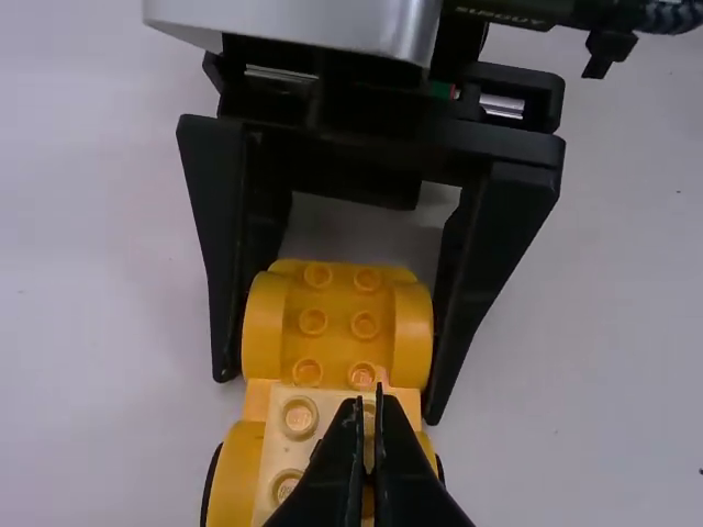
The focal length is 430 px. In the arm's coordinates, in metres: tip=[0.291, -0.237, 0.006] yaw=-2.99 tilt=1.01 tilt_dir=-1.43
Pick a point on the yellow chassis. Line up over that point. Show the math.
Yellow chassis: pixel (338, 346)
Where the gripper would land: (361, 454)
Offset right in the picture ≈ -0.006 m
Offset up in the picture ≈ 0.025 m
Picture right, in the arm's axes = (cos(yaw), sin(yaw)) = (cos(-2.99), sin(-2.99)) = (-0.989, -0.151)
Picture up, in the arm's axes = (-sin(yaw), cos(yaw)) = (0.151, -0.989)
Move = offset right × picture right + offset up × picture up = -0.006 × (-0.989, -0.151) + 0.025 × (0.151, -0.989) = (0.010, -0.024) m
New position = tip + move = (0.291, -0.237) + (0.010, -0.024) = (0.301, -0.261) m
Distance to move = √(0.010² + (-0.024)²) = 0.026 m
Already lined up (within 0.02 m)? 0.026 ≥ 0.02, so no
